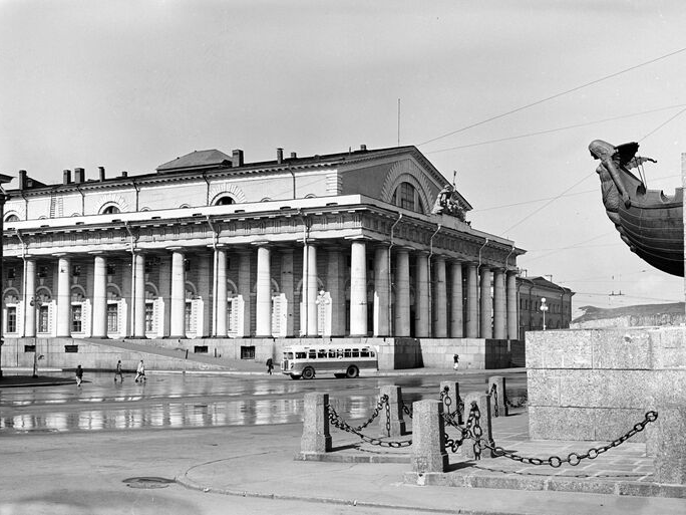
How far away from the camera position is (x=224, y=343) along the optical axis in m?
70.8

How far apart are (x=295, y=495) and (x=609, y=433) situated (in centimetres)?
619

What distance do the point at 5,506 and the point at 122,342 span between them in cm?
6320

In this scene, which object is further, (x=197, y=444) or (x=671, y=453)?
(x=197, y=444)

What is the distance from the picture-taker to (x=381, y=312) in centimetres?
7148

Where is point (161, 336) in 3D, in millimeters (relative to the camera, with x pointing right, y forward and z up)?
(-15580, 79578, -6818)

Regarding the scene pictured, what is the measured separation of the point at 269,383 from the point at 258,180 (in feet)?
106

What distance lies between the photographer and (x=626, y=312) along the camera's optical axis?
17.5 metres

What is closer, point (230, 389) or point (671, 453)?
point (671, 453)

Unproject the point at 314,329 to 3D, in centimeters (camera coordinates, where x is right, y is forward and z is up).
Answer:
(-217, 7010, -546)

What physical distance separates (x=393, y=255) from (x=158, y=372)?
73.7ft

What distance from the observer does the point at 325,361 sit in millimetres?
58116

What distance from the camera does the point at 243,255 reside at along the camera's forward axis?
77722 millimetres

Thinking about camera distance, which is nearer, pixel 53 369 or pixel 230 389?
pixel 230 389

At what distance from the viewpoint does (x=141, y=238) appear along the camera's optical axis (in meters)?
77.0

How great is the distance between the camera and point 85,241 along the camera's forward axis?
3130 inches

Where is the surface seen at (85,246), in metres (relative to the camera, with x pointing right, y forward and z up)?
(-22.14, 79.50, 0.95)

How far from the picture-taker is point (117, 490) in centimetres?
1270

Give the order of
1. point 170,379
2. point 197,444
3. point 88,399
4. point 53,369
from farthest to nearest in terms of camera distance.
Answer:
point 53,369
point 170,379
point 88,399
point 197,444

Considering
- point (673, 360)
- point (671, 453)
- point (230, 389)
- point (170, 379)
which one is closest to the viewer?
point (671, 453)

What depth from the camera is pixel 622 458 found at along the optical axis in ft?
45.9

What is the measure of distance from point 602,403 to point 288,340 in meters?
54.3

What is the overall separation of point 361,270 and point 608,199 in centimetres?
5134
